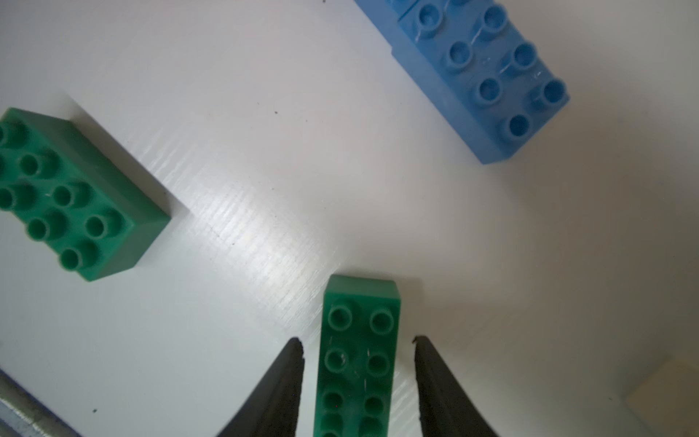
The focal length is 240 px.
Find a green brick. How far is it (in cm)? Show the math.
Location: (357, 363)
Edges: (319, 355), (394, 361)
Size in the image = √((394 - 319)² + (361 - 355)²) = 75 px
Physical size ≈ 2.9 cm
Depth = focal length × physical size / size in the image = 240 × 2.9 / 75 = 9.3 cm
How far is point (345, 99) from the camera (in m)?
0.113
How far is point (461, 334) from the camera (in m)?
0.124
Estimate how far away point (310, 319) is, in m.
0.122
